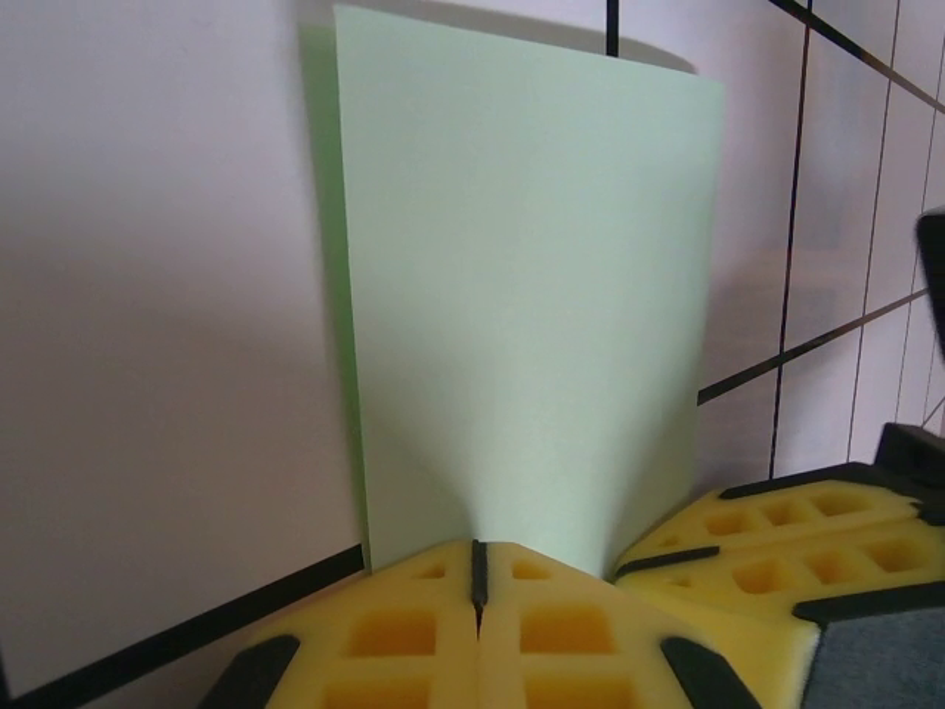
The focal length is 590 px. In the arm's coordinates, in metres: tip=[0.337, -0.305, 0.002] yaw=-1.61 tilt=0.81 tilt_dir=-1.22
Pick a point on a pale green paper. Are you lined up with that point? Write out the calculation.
Pale green paper: pixel (529, 183)
Spot straight below the gripper: (478, 570)
Error right in the image ~ 0.009 m
Error up in the image ~ 0.059 m
Image right, in the arm's axes = (cos(yaw), sin(yaw)) = (cos(-1.61), sin(-1.61)) = (-0.039, -0.999)
Image up, in the arm's axes = (-sin(yaw), cos(yaw)) = (0.999, -0.039)
Move = error right * image right + error up * image up = 0.009 * (-0.039, -0.999) + 0.059 * (0.999, -0.039) = (0.059, -0.011) m
Goal = tip + move = (0.337, -0.305) + (0.059, -0.011) = (0.396, -0.316) m
Length of the move = sqrt(0.059**2 + (-0.011)**2) = 0.060 m
Lined up (within 0.02 m)? 0.060 >= 0.02, so no
